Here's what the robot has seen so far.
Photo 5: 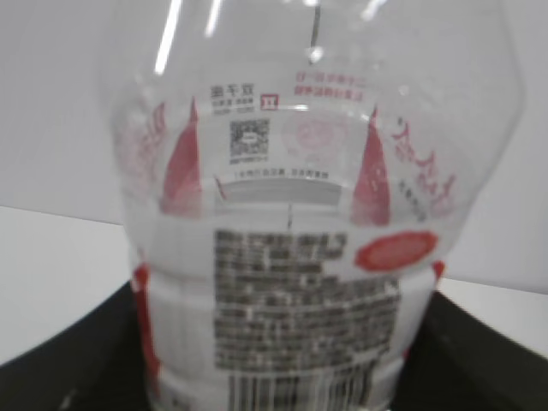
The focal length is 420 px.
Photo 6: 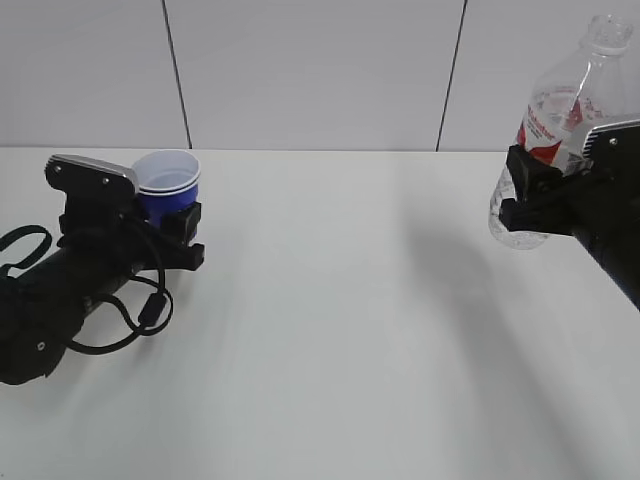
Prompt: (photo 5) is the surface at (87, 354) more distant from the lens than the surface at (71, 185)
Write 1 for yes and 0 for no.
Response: 0

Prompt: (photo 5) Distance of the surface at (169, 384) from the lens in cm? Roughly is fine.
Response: 7 centimeters

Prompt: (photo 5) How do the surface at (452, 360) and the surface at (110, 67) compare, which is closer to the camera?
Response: The surface at (452, 360)

